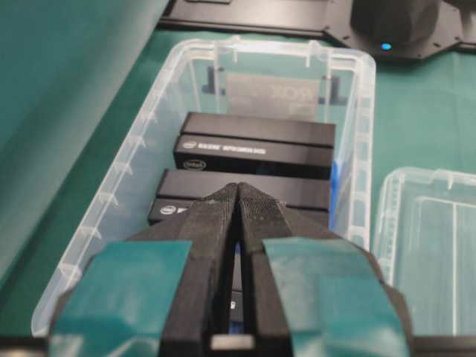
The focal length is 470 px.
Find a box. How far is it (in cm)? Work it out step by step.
Position in the image: (197, 152)
Edges: (174, 151), (331, 162)
Size in the image = √((331 - 174)² + (162 - 151)²) = 157 px
True size ≈ 13.7 cm
Depth = focal length × true size / size in the image = 470 × 13.7 / 157 = 41.0 cm
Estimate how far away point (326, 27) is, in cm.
70.5
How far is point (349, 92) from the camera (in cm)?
44.7
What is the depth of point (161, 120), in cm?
41.2
